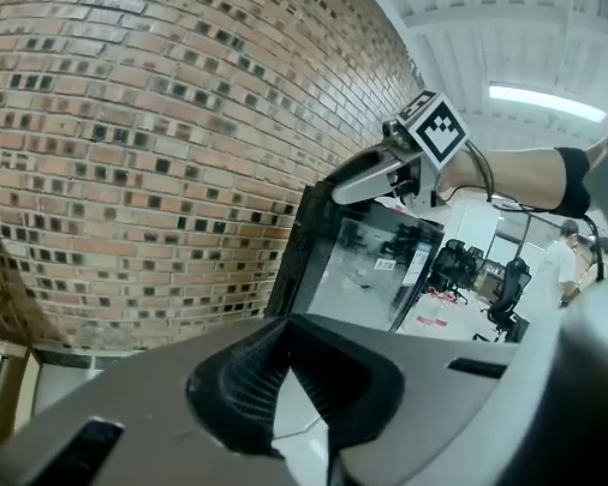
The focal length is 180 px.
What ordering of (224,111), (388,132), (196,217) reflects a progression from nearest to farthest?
1. (388,132)
2. (224,111)
3. (196,217)

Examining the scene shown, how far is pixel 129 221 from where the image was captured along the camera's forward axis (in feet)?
1.413

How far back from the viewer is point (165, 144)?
409 mm

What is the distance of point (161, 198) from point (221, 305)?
0.571 m

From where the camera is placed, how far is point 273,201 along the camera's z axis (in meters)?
0.758

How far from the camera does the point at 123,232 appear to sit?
429 mm

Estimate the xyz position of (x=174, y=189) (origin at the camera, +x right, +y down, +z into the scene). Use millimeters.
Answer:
(-421, -169, 489)

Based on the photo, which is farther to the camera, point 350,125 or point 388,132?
point 350,125

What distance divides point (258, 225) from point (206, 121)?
45.5 centimetres

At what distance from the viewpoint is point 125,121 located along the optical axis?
11.91 inches

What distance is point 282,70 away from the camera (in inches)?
20.24

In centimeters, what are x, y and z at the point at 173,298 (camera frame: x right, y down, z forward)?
(-53.4, 24.8, 64.2)

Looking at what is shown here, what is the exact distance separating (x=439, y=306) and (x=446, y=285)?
60.8 cm

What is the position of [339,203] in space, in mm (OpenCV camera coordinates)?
(49, -54, 245)

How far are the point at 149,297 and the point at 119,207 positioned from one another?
1.239ft

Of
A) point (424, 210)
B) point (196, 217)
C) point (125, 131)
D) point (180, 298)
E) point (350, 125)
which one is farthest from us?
point (350, 125)

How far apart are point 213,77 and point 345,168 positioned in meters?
0.554

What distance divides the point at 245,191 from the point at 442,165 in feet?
2.066

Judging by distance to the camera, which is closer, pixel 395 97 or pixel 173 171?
pixel 173 171

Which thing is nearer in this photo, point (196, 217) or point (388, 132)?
point (388, 132)

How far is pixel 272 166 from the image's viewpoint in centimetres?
68.2

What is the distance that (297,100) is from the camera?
613 mm

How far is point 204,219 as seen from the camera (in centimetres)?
60.1
